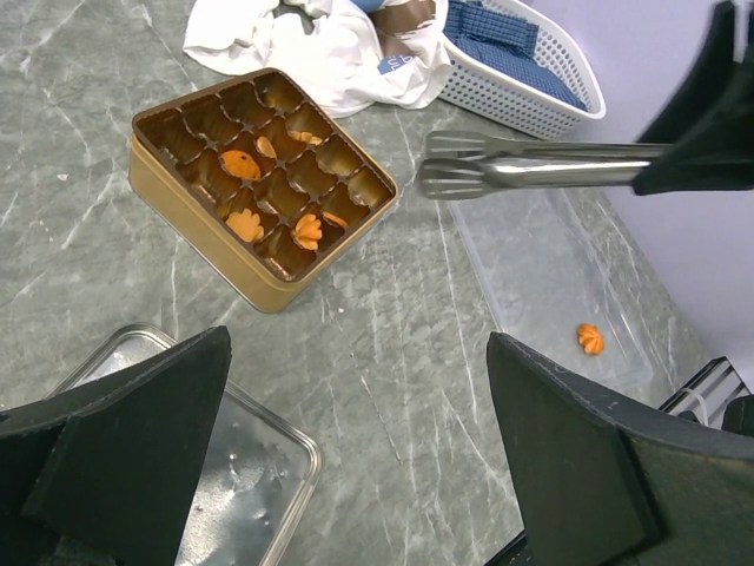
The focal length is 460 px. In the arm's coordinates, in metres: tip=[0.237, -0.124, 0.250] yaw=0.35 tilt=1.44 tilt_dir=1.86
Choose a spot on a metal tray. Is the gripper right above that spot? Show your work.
Metal tray: at (263, 466)
Where the gripper would land: (216, 462)
Gap right in the image ~ 0.035 m
Gap up in the image ~ 0.001 m
Image right, in the arm's axes = (cos(yaw), sin(yaw)) = (cos(0.35), sin(0.35)) = (0.939, 0.343)
Image up, in the arm's axes = (-sin(yaw), cos(yaw)) = (-0.343, 0.939)
Move = gap right * image right + gap up * image up = 0.035 * (0.939, 0.343) + 0.001 * (-0.343, 0.939) = (0.033, 0.013) m
Target = tip + move = (0.237, -0.124) + (0.033, 0.013) = (0.270, -0.111) m
Length of the move = sqrt(0.033**2 + 0.013**2) = 0.035 m
Lined up (within 0.02 m)? 0.035 >= 0.02, so no
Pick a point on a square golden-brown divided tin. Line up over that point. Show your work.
Square golden-brown divided tin: at (315, 171)
Where the gripper would land: (216, 462)
Gap right in the image ~ 0.036 m
Gap up in the image ~ 0.264 m
Image right, in the arm's axes = (cos(yaw), sin(yaw)) = (cos(0.35), sin(0.35)) = (0.939, 0.343)
Image up, in the arm's axes = (-sin(yaw), cos(yaw)) = (-0.343, 0.939)
Move = gap right * image right + gap up * image up = 0.036 * (0.939, 0.343) + 0.264 * (-0.343, 0.939) = (-0.057, 0.260) m
Target = tip + move = (0.237, -0.124) + (-0.057, 0.260) = (0.180, 0.136) m
Length of the move = sqrt((-0.057)**2 + 0.260**2) = 0.266 m
Lined up before the move (within 0.02 m)? 0.266 >= 0.02, so no
